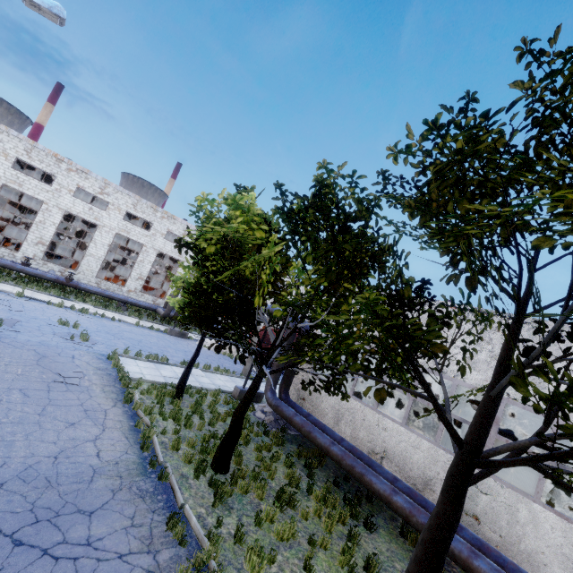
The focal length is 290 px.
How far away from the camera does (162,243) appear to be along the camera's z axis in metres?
32.9

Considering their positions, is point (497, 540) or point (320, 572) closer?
point (320, 572)

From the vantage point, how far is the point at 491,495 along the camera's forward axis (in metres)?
8.80

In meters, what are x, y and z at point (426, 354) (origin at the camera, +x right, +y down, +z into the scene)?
(2.84, 1.39, 5.80)

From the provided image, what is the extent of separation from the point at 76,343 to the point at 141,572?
12.4m

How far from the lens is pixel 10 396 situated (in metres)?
8.34

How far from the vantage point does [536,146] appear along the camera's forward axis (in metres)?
3.73

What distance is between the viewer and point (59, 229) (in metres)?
42.0

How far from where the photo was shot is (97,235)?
28984mm

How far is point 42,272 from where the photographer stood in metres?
23.5

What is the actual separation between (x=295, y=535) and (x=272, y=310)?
1008 centimetres

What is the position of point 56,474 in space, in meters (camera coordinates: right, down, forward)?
(-5.06, 4.13, 6.31)

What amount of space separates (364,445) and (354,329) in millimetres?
5095

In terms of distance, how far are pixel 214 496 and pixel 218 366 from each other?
13614 mm

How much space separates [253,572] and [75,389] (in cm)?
837

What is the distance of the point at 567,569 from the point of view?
7.33 m

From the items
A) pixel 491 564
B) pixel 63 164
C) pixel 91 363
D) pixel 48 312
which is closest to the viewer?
pixel 491 564

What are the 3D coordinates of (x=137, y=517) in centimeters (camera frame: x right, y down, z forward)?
(-314, 485, 603)

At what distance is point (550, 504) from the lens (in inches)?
340

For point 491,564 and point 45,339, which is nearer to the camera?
point 491,564

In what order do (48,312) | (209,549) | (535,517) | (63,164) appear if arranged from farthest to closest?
(63,164) → (48,312) → (535,517) → (209,549)

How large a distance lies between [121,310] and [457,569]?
27454 mm

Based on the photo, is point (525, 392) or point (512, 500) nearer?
point (525, 392)
